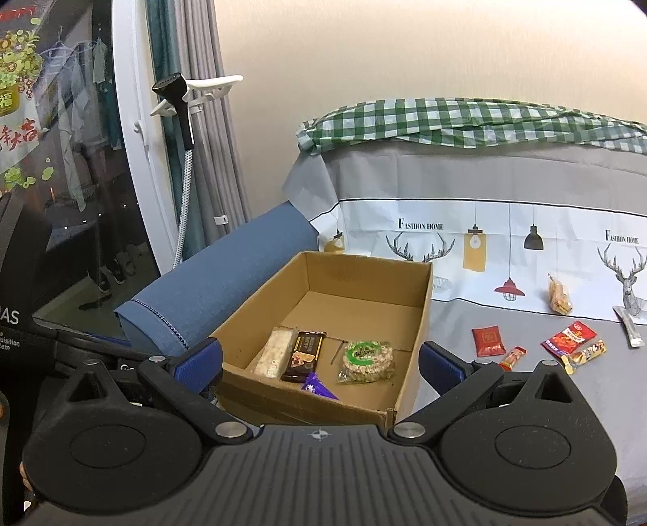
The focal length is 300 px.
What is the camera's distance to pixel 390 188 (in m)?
0.783

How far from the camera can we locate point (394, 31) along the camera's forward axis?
2.336ft

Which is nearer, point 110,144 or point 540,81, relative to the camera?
point 540,81

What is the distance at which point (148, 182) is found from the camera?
3.419ft

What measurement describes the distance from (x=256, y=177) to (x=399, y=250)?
0.689 meters

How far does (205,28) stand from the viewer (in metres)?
0.837

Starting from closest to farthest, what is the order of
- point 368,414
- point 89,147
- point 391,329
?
point 368,414, point 391,329, point 89,147

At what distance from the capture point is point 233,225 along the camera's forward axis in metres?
1.176

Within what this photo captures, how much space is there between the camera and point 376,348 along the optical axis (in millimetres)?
453

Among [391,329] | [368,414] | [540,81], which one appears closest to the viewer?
[368,414]

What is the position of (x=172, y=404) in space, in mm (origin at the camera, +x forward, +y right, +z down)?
(64, -38, 34)

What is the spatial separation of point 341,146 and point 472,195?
0.377 metres

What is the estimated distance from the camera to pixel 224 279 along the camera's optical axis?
52.8 cm

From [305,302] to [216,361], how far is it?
51.6 cm

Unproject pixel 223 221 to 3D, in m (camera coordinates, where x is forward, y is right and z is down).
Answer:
(0.991, -0.334, -0.170)

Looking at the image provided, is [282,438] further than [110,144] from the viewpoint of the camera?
No

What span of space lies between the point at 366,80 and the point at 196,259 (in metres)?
0.753

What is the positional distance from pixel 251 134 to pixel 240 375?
3.342 ft

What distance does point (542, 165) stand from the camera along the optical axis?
59.0 cm

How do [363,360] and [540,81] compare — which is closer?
[363,360]

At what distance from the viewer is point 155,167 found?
103.0 cm

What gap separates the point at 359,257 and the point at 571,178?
613 millimetres

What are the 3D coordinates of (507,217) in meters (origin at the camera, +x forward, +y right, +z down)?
(0.652, 0.470, -0.136)
